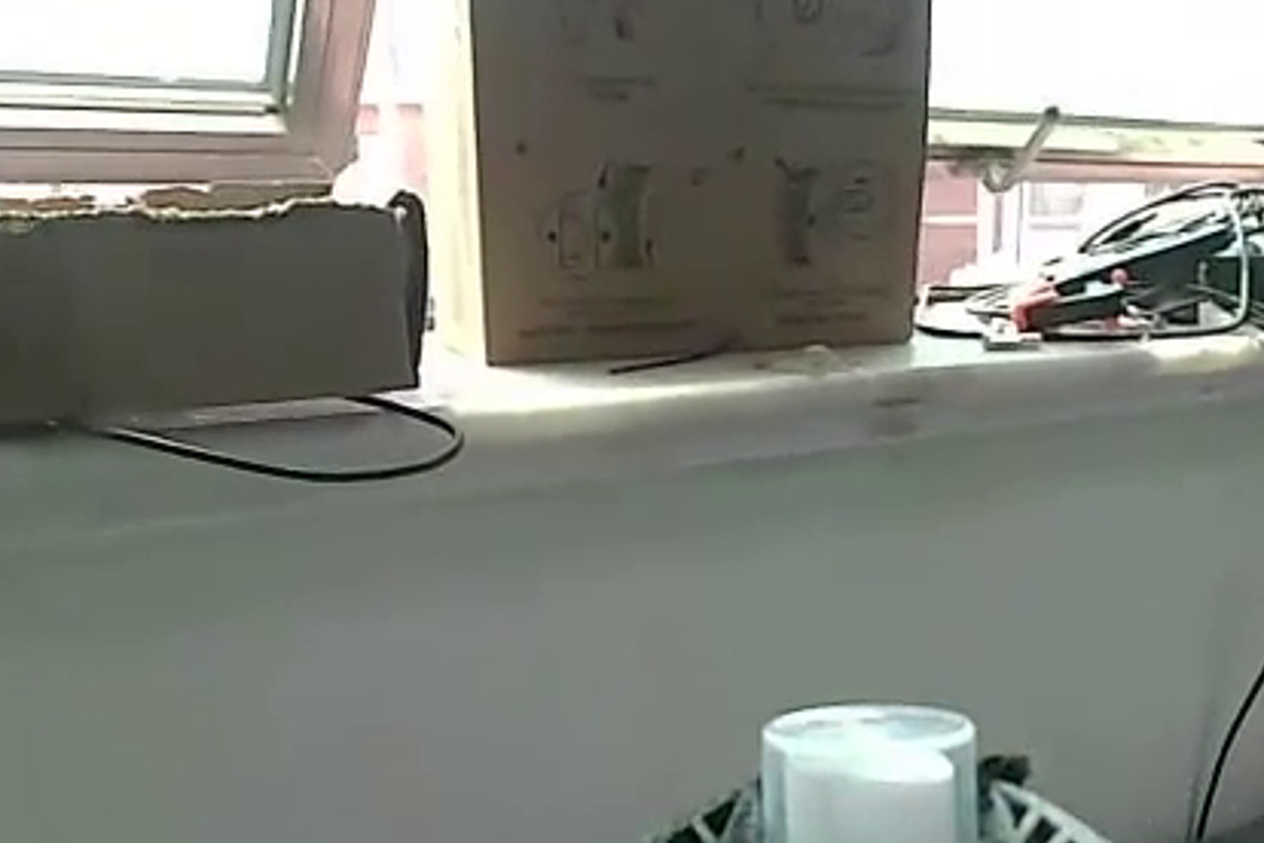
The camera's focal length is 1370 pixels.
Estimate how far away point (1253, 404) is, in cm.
64.6
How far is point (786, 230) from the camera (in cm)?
52.1
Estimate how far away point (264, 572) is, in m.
0.417
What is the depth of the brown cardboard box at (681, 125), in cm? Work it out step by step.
True span ≈ 18.4 cm
Opposite edges: (435, 125), (923, 125)
Span in the image = 923 − 435 = 488 px
Depth = focal length × true span ÷ span in the image = 1370 × 18.4 ÷ 488 = 51.7 cm
